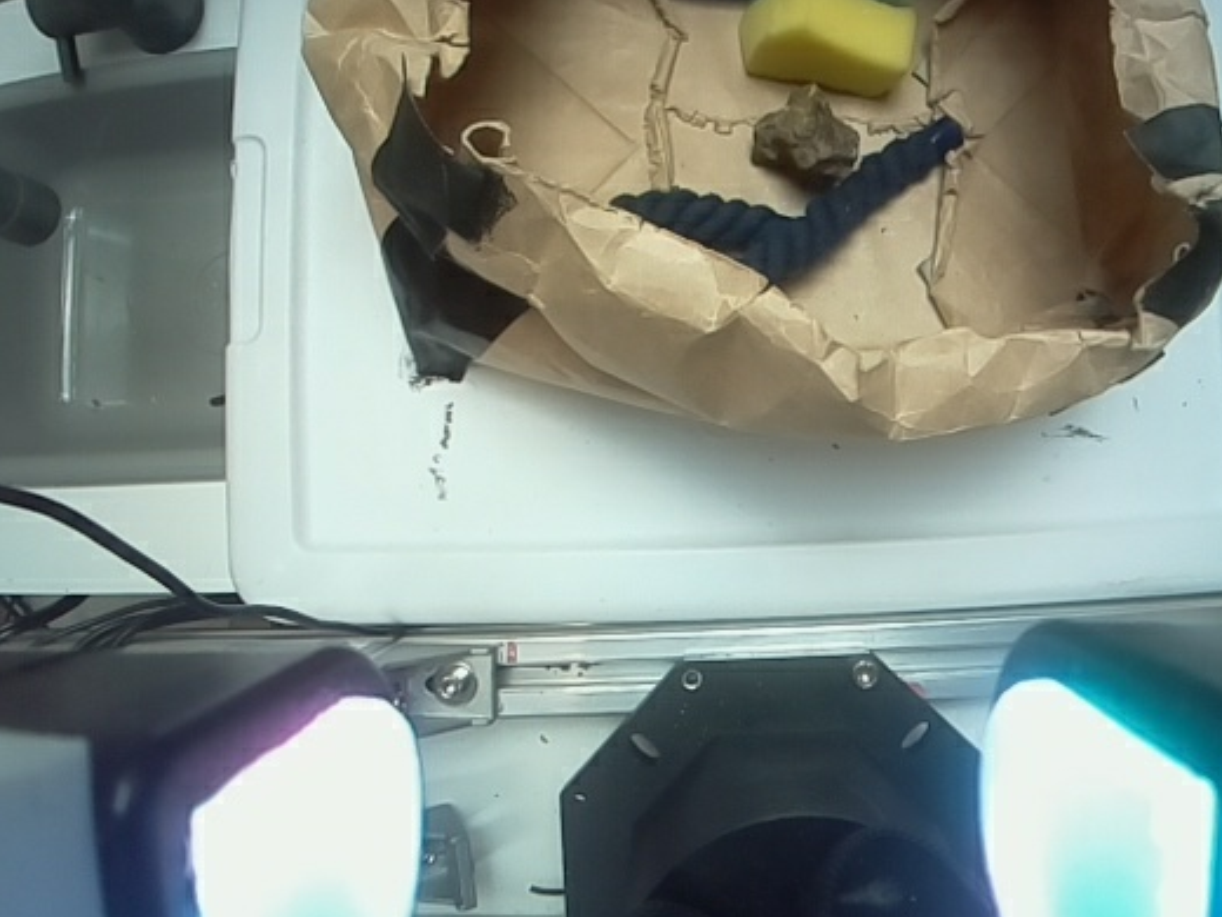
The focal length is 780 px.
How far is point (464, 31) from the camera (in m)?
0.21
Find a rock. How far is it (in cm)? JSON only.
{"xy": [807, 135], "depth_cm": 27.5}
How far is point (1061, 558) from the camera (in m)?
0.28
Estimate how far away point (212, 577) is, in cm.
29.3
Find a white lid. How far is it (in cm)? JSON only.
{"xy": [739, 513], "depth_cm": 28.5}
